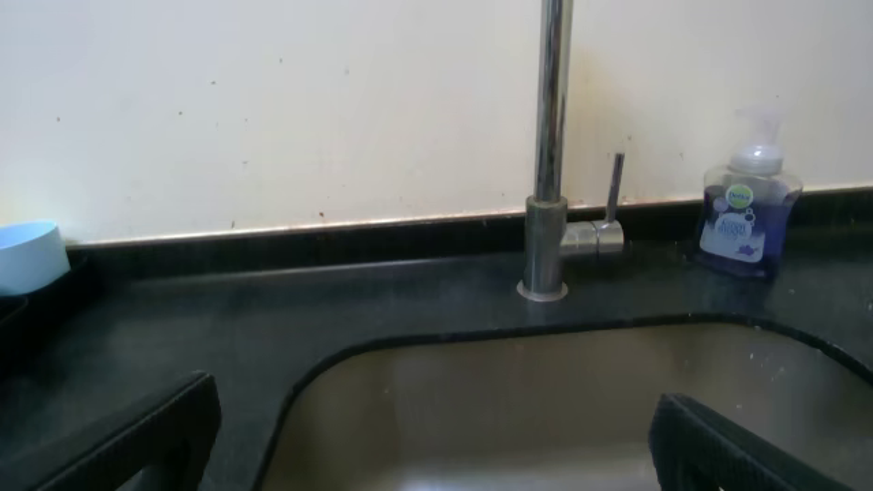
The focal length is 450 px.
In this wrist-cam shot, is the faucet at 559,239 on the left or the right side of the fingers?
Right
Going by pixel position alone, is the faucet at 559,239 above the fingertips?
Yes
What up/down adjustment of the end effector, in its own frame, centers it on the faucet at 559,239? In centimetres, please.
Down: 11 cm
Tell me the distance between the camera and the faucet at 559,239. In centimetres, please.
42 cm
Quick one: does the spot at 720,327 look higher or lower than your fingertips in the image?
Higher
